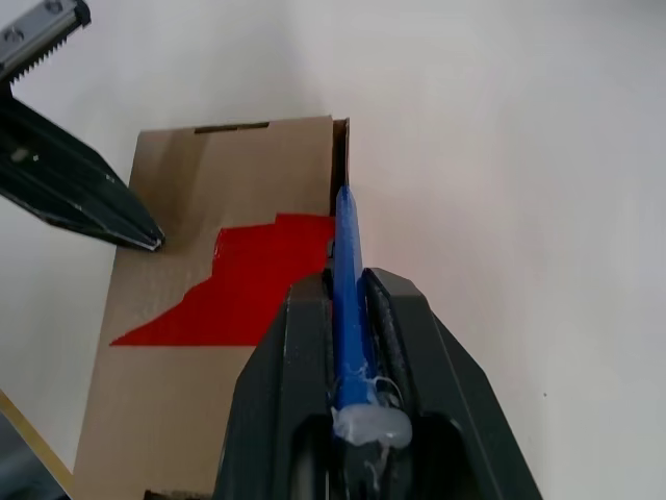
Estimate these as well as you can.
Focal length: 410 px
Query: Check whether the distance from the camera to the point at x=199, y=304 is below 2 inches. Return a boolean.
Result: false
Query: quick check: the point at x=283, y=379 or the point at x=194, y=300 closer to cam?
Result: the point at x=283, y=379
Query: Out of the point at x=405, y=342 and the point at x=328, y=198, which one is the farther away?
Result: the point at x=328, y=198
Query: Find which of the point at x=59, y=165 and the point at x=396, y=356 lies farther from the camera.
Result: the point at x=59, y=165
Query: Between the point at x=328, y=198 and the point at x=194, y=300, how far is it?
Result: 2.4 inches
